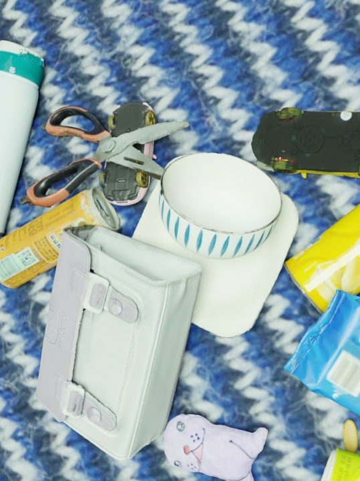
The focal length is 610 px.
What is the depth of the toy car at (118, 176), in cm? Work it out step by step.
Edges: (137, 101), (122, 205)
Actual size ≈ 11.8 cm
Size in the image = √((137 − 122)² + (205 − 101)²) = 105 px
Distance = focal length × actual size ÷ size in the image = 610 × 11.8 ÷ 105 = 68.6 cm
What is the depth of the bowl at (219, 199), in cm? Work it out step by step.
Edges: (158, 205), (281, 205)
Actual size ≈ 11.8 cm
Size in the image = 281 − 158 = 123 px
Distance = focal length × actual size ÷ size in the image = 610 × 11.8 ÷ 123 = 58.5 cm
